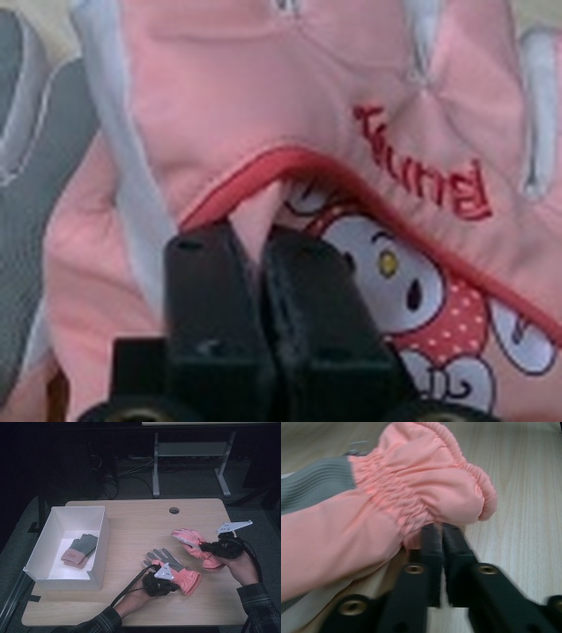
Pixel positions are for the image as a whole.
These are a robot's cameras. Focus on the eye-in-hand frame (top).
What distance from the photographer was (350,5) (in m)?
0.14

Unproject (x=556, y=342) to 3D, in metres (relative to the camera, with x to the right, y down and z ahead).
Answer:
(0.038, 0.018, 0.123)

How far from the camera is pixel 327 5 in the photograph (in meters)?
0.14

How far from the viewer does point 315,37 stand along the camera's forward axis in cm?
13.4

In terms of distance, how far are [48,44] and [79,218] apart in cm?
16.8

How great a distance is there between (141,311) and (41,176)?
0.12m

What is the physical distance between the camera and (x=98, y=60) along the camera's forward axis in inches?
4.91

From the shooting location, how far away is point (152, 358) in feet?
0.29

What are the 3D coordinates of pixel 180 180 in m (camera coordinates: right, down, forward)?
(-0.013, -0.004, 0.110)

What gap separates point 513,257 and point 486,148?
25 mm

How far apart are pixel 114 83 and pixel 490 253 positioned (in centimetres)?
5.9

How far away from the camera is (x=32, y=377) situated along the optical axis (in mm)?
198

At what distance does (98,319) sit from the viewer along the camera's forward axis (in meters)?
0.13

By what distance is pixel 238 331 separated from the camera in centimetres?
8.0

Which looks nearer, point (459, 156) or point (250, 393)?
point (250, 393)

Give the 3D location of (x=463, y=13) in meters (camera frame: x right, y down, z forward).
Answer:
(0.032, -0.036, 0.158)

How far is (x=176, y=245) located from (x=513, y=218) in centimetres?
5.7

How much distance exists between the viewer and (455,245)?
0.12 meters

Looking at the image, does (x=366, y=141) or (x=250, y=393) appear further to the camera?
(x=366, y=141)

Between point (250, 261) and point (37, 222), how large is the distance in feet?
0.43

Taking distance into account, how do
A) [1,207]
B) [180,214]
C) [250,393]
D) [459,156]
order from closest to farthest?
[250,393] < [180,214] < [459,156] < [1,207]

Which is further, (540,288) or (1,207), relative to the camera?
(1,207)

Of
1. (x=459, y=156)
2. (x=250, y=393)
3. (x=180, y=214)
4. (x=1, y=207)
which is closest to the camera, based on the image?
(x=250, y=393)
